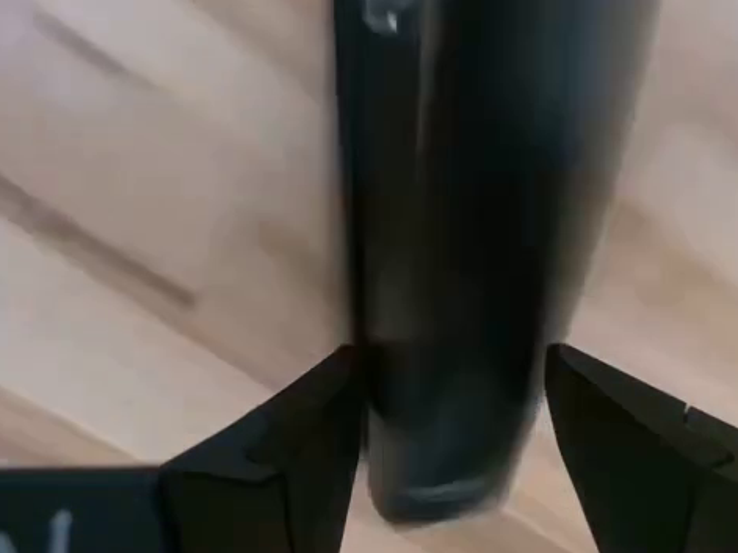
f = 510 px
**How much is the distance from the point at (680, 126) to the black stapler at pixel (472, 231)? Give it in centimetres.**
5.9 cm

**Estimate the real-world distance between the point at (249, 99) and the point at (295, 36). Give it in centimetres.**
1.7 cm

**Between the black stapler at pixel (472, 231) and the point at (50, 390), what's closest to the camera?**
the black stapler at pixel (472, 231)

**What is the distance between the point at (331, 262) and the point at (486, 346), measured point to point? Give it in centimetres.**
4.4 cm

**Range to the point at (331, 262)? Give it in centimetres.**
12.9 cm

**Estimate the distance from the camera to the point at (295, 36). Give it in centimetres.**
11.3 cm

